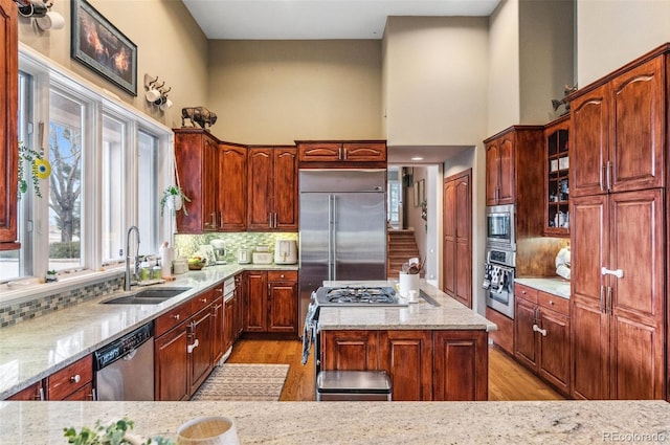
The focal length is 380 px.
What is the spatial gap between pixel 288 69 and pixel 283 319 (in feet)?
11.7

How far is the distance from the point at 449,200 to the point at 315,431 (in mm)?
5059

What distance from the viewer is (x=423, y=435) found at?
3.04 ft

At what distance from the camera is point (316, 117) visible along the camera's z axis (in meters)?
5.53

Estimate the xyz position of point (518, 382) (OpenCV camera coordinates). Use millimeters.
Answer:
(1706, 1487, 3488)

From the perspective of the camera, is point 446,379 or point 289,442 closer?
point 289,442

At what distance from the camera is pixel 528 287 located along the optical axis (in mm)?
3658

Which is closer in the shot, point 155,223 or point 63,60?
point 63,60

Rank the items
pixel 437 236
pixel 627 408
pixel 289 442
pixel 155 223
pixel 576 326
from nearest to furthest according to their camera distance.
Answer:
pixel 289 442, pixel 627 408, pixel 576 326, pixel 155 223, pixel 437 236

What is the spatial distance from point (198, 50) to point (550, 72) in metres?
4.34

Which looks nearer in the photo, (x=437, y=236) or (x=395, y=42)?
(x=395, y=42)

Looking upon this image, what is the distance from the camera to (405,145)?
4.78 metres

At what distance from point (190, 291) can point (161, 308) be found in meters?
0.61

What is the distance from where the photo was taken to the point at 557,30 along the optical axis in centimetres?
411

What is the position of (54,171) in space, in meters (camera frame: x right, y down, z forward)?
(-1.96, -0.36, 2.63)

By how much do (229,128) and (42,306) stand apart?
379cm

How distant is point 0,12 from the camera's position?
4.80 ft

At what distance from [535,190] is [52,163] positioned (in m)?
4.27

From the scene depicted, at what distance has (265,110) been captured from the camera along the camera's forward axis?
5.53 meters

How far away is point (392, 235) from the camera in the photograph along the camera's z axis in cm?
1140

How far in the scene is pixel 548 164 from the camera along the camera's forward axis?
3.89 m

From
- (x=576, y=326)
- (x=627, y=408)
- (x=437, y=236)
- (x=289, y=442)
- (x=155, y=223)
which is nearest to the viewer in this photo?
(x=289, y=442)

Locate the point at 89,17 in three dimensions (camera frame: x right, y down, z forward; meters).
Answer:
(-1.81, -1.51, 2.77)
